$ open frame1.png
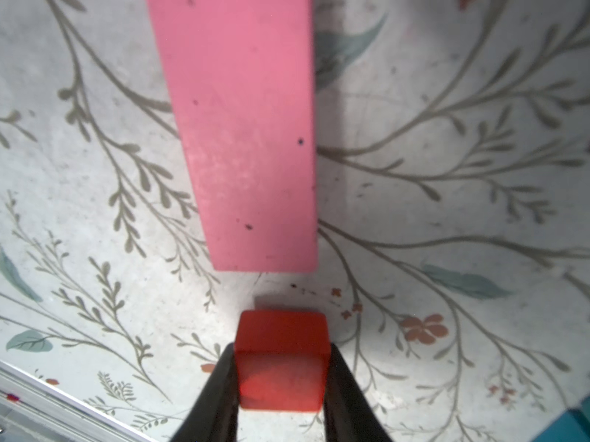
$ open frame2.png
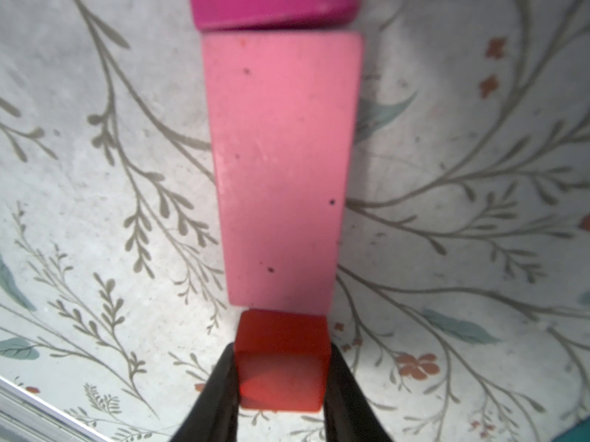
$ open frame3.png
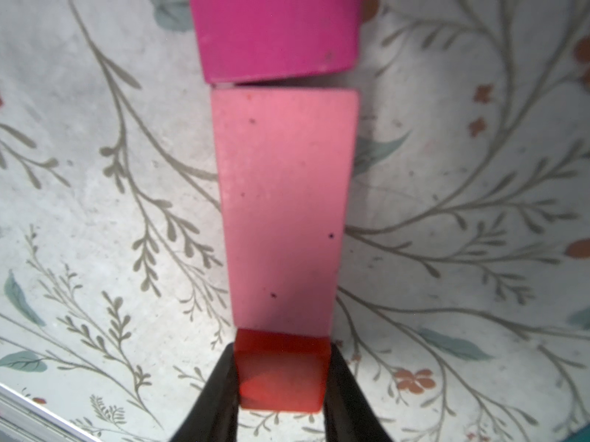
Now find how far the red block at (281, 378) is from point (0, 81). 11.3 centimetres
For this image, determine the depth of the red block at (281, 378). 8.2 centimetres
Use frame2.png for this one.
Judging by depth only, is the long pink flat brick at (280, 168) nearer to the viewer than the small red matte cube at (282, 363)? yes
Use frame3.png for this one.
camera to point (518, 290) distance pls 7.7 centimetres
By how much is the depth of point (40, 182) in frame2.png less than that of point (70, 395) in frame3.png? 5.4 centimetres
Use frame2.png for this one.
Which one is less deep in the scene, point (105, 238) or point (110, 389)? point (105, 238)
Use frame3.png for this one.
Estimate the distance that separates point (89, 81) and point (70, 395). 15.3 centimetres
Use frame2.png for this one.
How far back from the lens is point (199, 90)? 5.9 centimetres
